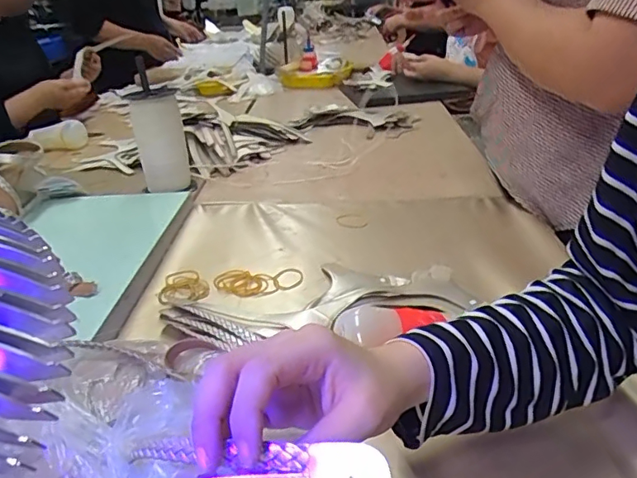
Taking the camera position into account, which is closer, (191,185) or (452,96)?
(191,185)

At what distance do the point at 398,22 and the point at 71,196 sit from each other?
74.65 inches

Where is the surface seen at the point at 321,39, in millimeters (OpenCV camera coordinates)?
(10, -928, 2496)

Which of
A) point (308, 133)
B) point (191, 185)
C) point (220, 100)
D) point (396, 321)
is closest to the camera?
point (396, 321)

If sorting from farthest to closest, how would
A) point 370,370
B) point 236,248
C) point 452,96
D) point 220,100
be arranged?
1. point 220,100
2. point 452,96
3. point 236,248
4. point 370,370

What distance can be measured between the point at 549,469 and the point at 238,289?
0.367 m

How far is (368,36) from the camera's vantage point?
2.413m

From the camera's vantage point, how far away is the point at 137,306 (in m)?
0.564

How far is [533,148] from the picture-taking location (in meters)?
0.697

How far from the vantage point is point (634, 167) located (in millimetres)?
325

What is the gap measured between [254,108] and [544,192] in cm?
98.1

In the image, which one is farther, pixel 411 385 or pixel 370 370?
pixel 411 385

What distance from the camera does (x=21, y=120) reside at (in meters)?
1.290

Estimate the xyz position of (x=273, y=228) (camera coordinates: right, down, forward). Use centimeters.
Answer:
(-6.6, -1.4, 74.8)

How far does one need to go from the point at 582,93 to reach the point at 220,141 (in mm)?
629

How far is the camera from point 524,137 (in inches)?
27.68

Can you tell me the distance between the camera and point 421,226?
745 millimetres

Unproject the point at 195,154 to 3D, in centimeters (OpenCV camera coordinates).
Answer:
(-23.4, -15.9, 97.5)

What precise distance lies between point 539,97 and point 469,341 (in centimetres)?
44.7

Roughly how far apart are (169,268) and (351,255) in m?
0.233

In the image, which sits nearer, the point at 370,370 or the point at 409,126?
the point at 370,370

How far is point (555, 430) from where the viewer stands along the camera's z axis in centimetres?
39.6

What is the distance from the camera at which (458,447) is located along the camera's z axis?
392mm
